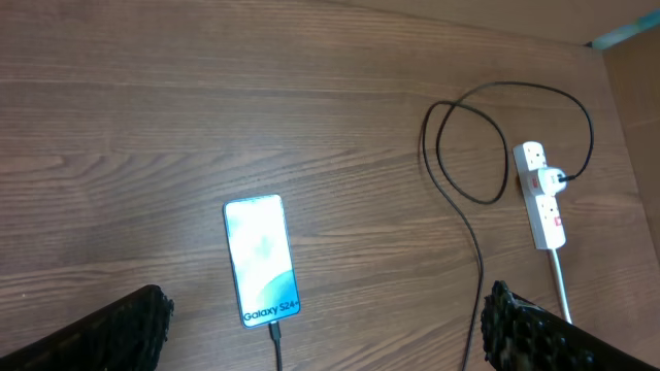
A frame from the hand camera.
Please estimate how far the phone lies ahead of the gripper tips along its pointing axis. 28.8 cm
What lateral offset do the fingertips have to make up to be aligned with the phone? Left by 9.3 cm
